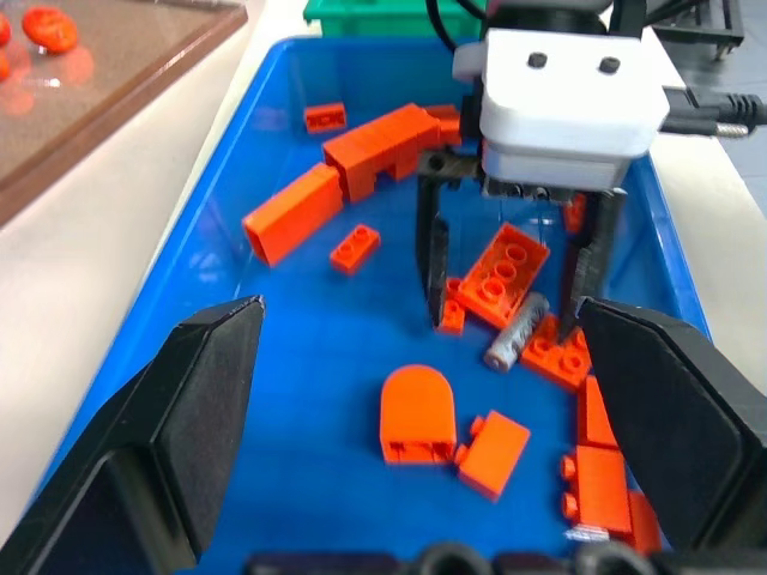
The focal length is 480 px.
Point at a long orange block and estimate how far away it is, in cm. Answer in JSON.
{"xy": [494, 288], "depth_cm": 23.4}
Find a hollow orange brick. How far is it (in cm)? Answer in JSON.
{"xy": [363, 240], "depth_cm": 26.6}
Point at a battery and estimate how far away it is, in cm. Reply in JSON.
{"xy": [509, 342], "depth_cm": 21.8}
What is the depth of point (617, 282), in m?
0.223
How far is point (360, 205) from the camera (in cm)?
29.6
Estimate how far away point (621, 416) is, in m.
0.085
